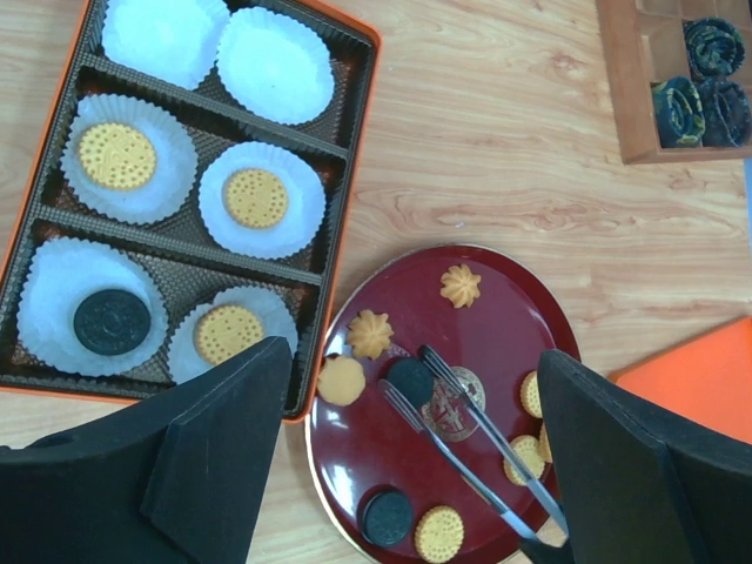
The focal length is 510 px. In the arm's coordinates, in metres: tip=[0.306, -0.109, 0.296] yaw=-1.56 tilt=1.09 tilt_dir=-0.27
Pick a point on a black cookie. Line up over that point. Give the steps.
Black cookie: pixel (112, 322)
Going straight down, the gripper lands at: (244, 354)
Offset right in the image ≈ -0.091 m
Offset up in the image ≈ 0.019 m
Image right, in the arm's axes = (cos(yaw), sin(yaw)) = (cos(-1.56), sin(-1.56)) = (0.011, -1.000)
Image up, in the arm's axes = (-sin(yaw), cos(yaw)) = (1.000, 0.011)
Move = offset right × image right + offset up × image up = -0.091 × (0.011, -1.000) + 0.019 × (1.000, 0.011) = (0.018, 0.091) m
New position = tip + move = (0.306, -0.109) + (0.018, 0.091) = (0.324, -0.018) m
Length of the move = √(0.018² + 0.091²) = 0.093 m
Lined up before moving (within 0.02 m)? 0.093 ≥ 0.02, so no
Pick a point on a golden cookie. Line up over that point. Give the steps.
Golden cookie: pixel (119, 159)
Going straight down, the gripper lands at: (244, 354)
Offset right in the image ≈ -0.098 m
Offset up in the image ≈ 0.133 m
Image right, in the arm's axes = (cos(yaw), sin(yaw)) = (cos(-1.56), sin(-1.56)) = (0.011, -1.000)
Image up, in the arm's axes = (-sin(yaw), cos(yaw)) = (1.000, 0.011)
Move = offset right × image right + offset up × image up = -0.098 × (0.011, -1.000) + 0.133 × (1.000, 0.011) = (0.132, 0.099) m
New position = tip + move = (0.306, -0.109) + (0.132, 0.099) = (0.438, -0.010) m
Length of the move = √(0.132² + 0.099²) = 0.165 m
Lined up before moving (within 0.02 m)? 0.165 ≥ 0.02, so no
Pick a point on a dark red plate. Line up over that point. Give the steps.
Dark red plate: pixel (371, 455)
Going straight down, the gripper lands at: (244, 354)
Offset right in the image ≈ 0.112 m
Offset up in the image ≈ -0.084 m
Image right, in the arm's axes = (cos(yaw), sin(yaw)) = (cos(-1.56), sin(-1.56)) = (0.011, -1.000)
Image up, in the arm's axes = (-sin(yaw), cos(yaw)) = (1.000, 0.011)
Move = offset right × image right + offset up × image up = 0.112 × (0.011, -1.000) + (-0.084) × (1.000, 0.011) = (-0.083, -0.113) m
New position = tip + move = (0.306, -0.109) + (-0.083, -0.113) = (0.223, -0.222) m
Length of the move = √((-0.083)² + (-0.113)²) = 0.140 m
Lined up before moving (within 0.02 m)? 0.140 ≥ 0.02, so no
